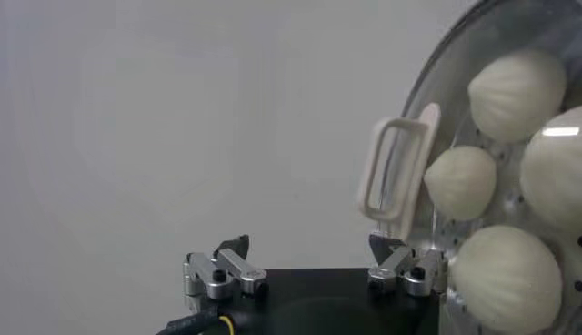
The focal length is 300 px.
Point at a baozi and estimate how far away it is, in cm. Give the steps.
Pixel: (460, 181)
Opposite edges: (460, 146), (460, 220)
Span in the image = 220 - 146 = 74 px
True span ≈ 7.5 cm
Depth = focal length * true span / span in the image = 300 * 7.5 / 74 = 30.4 cm
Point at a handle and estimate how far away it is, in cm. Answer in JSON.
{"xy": [397, 167], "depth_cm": 37.2}
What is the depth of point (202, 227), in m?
0.591
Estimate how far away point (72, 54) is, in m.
0.560
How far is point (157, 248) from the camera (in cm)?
58.8
